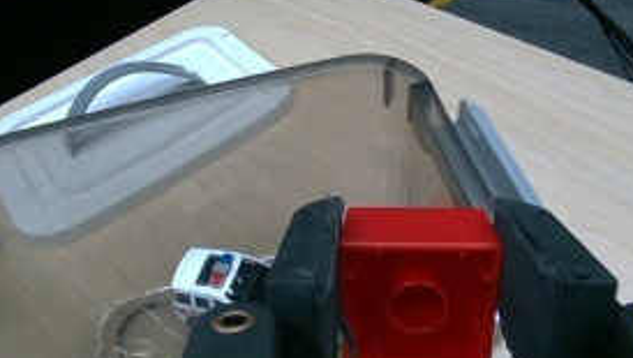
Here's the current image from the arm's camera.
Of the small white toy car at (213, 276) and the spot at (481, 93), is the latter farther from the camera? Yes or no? yes
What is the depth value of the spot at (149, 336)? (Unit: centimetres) approximately 31.5 cm
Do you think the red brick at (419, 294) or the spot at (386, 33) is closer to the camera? the red brick at (419, 294)
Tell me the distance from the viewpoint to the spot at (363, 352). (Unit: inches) approximately 3.9 in
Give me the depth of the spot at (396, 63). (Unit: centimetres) approximately 24.7 cm
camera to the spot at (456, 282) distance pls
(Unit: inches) approximately 3.6 in
